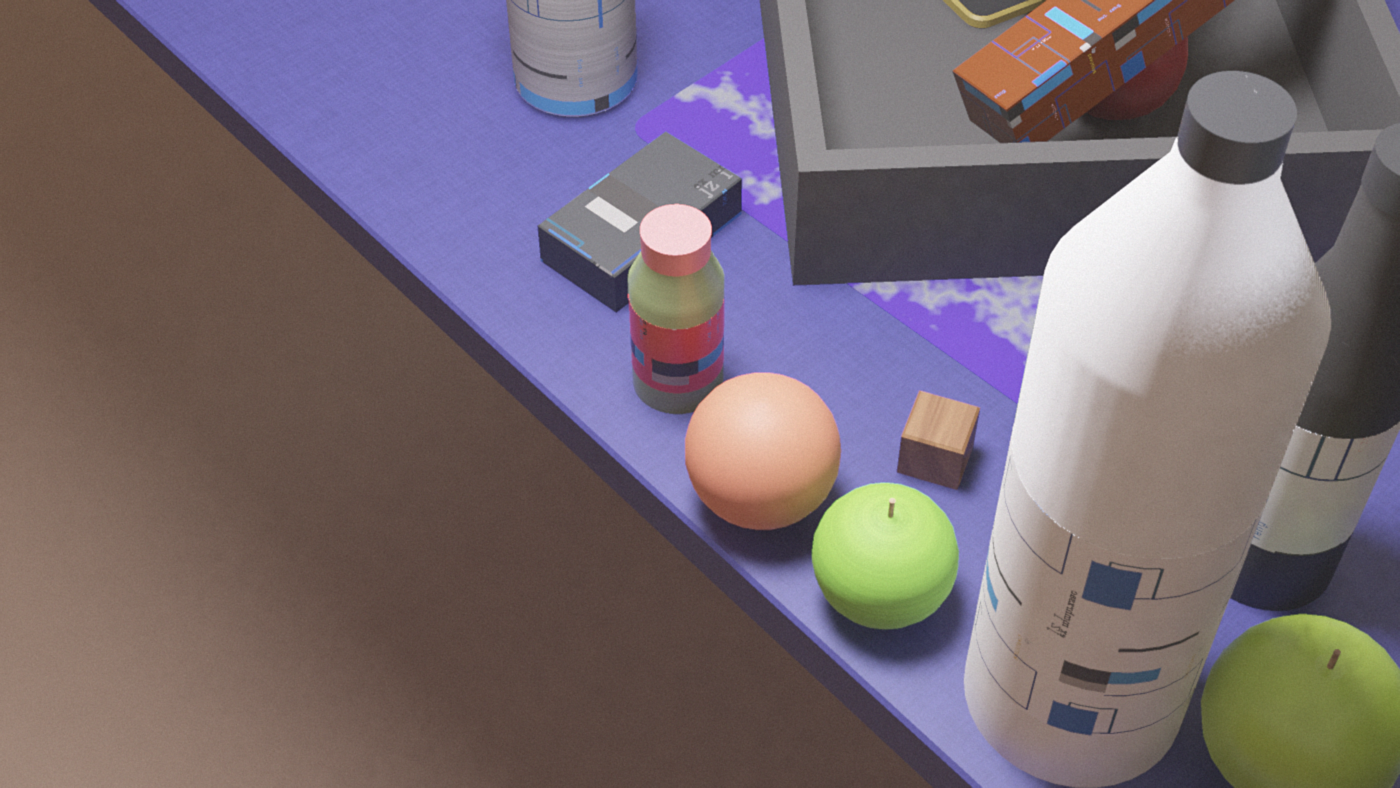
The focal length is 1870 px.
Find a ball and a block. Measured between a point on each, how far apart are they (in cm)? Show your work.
Ball: at (762, 451), depth ≈ 76.3 cm
Block: at (938, 440), depth ≈ 80.7 cm
Offset in the image plane ≈ 7.7 cm
Depth offset = 80.7 - 76.3 = 4.4 cm
Total distance = √(offset in the image plane² + depth offset²) = √(7.7² + 4.4²) = 8.9 cm
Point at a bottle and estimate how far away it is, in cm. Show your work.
Location: (676, 311)
Edge pixels: (629, 309), (723, 309)
Apparent size = 723 - 629 = 94 px
Actual size ≈ 4.1 cm
Depth = focal length × actual size / apparent size = 1870 × 4.1 / 94 = 81.6 cm
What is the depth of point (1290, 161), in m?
0.858
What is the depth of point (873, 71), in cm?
100.1
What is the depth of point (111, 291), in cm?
201.4
